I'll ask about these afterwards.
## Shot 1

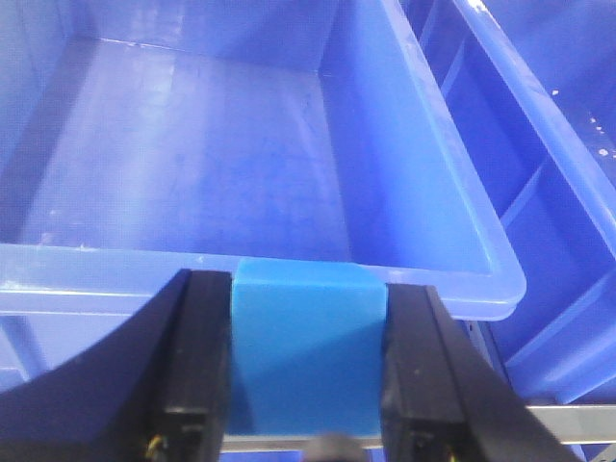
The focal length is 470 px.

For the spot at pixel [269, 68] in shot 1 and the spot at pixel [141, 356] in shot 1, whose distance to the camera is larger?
The spot at pixel [269, 68] in shot 1, by depth.
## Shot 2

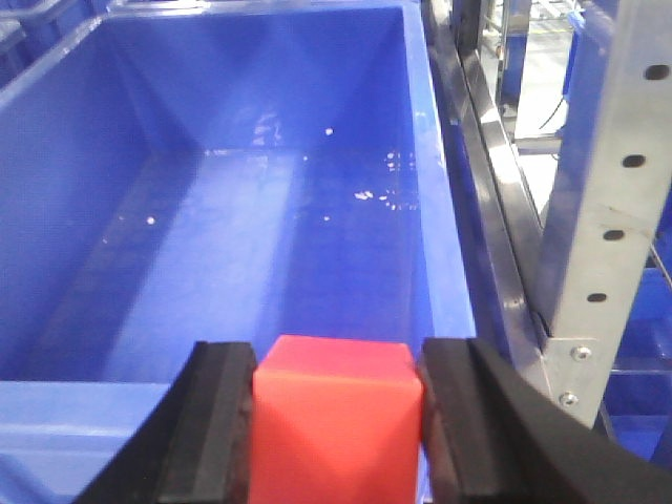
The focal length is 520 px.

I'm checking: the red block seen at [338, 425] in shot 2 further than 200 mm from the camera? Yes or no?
no
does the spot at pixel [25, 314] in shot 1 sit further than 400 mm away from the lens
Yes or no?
no
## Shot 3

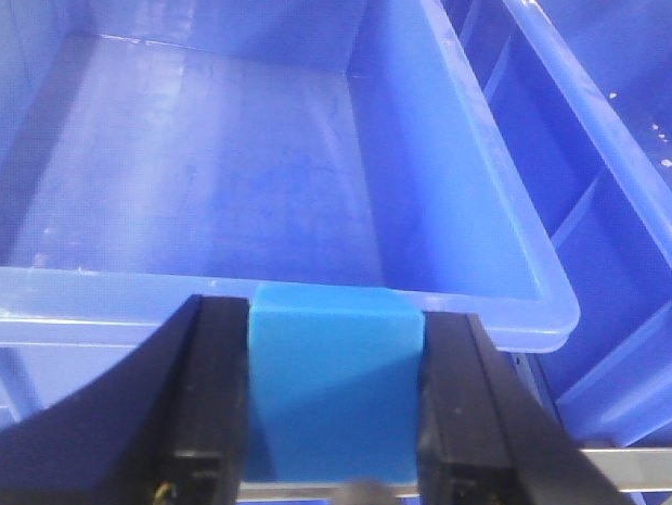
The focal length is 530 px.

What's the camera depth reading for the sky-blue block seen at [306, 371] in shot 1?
I'd estimate 105 mm.
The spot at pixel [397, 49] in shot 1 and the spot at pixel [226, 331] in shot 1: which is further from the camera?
The more distant is the spot at pixel [397, 49] in shot 1.
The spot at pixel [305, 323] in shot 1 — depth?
Somewhere near 101 mm.
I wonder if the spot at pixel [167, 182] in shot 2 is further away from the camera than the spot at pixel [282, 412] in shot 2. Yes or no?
yes
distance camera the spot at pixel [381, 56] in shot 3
503 mm from the camera.
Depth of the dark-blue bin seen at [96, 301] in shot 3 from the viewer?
About 187 mm.
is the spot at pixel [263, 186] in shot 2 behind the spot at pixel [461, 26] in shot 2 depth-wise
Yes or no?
no
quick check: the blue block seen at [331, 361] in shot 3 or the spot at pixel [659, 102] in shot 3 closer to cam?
I'd say the blue block seen at [331, 361] in shot 3.
